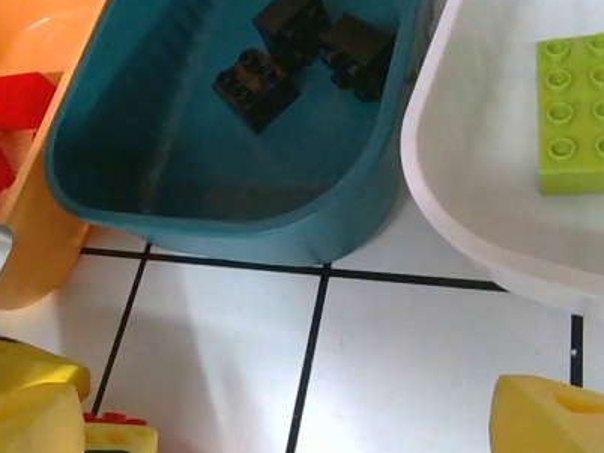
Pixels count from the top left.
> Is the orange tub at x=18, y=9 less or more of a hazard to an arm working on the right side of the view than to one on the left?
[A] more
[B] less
B
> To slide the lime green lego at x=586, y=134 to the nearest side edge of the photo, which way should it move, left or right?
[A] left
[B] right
B
